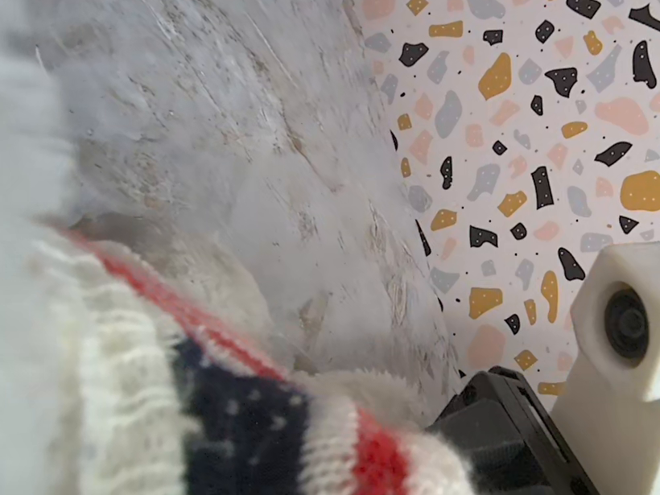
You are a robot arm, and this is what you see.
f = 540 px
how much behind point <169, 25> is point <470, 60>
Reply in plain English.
Taking point <169, 25> as the reference, point <470, 60> is farther away by 0.395 meters.
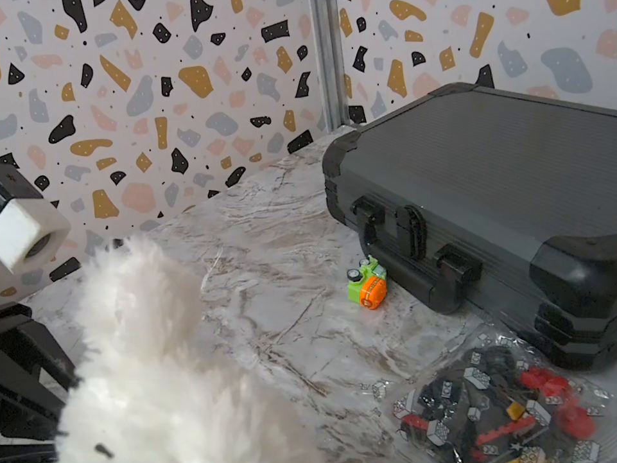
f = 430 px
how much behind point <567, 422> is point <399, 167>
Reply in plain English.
Taking point <567, 422> as the reference, point <399, 167> is farther away by 0.158 meters.
